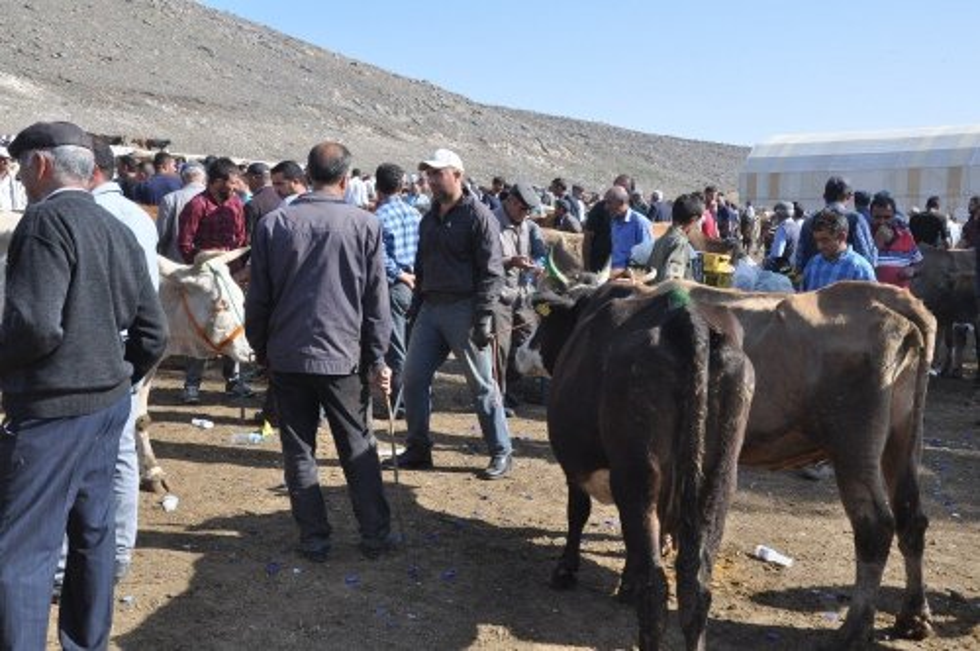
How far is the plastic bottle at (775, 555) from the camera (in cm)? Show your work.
Edges: (753, 549), (793, 565)
Real size ≈ 25.2 cm
Size in the image = √((793 - 753)² + (565 - 549)²) = 43 px
Focal length ≈ 1040 px
Distance = focal length × real size / size in the image = 1040 × 25.2 / 43 = 609.5 cm
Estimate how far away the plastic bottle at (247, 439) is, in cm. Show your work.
Edges: (230, 440), (264, 438)
Real size ≈ 27.0 cm
Size in the image = √((264 - 230)² + (440 - 438)²) = 34 px
Distance = focal length × real size / size in the image = 1040 × 27.0 / 34 = 825.9 cm
